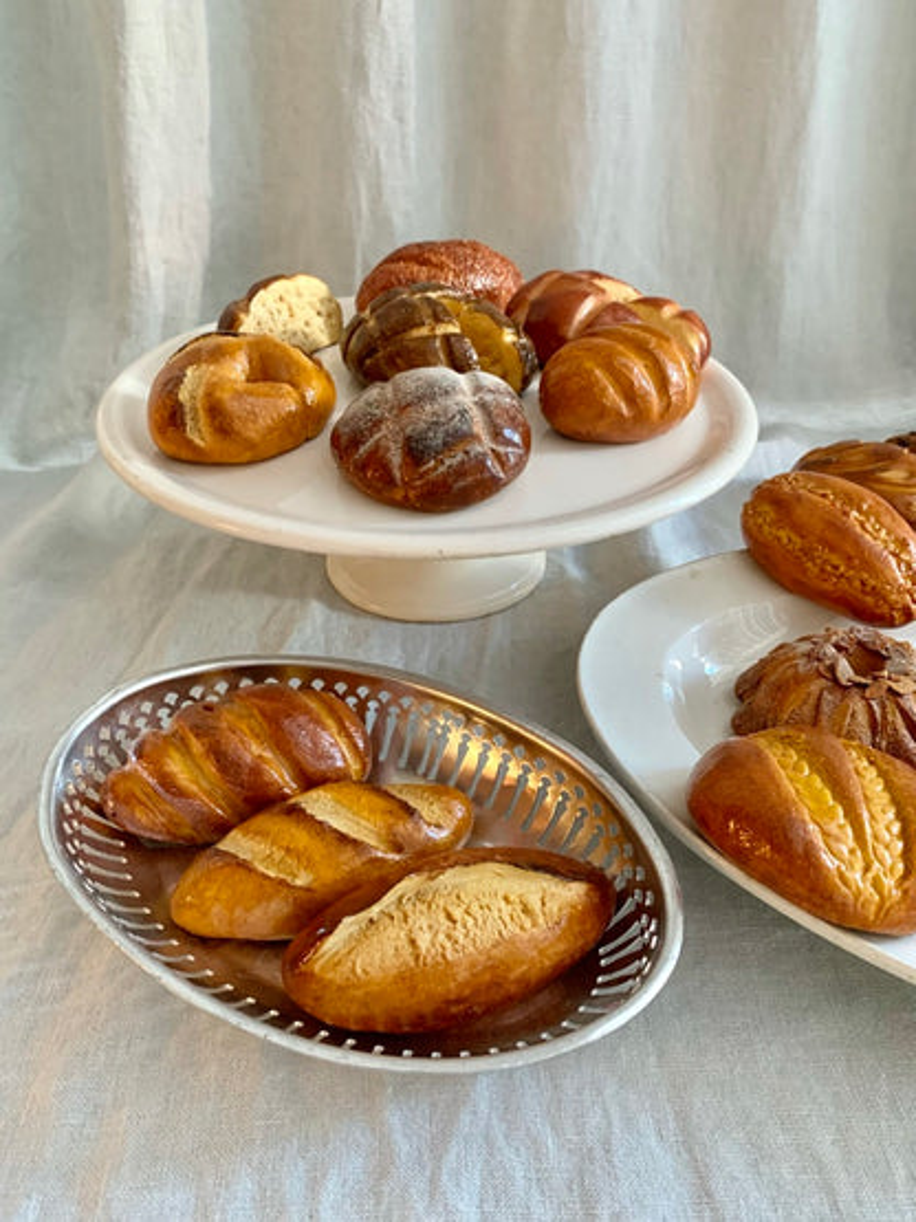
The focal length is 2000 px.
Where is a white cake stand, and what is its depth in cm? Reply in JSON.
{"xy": [441, 540], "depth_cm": 85.1}
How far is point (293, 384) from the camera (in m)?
0.917
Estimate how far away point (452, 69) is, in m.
1.211
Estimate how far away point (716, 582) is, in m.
0.962
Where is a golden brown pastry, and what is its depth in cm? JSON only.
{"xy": [450, 941], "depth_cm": 68.3}
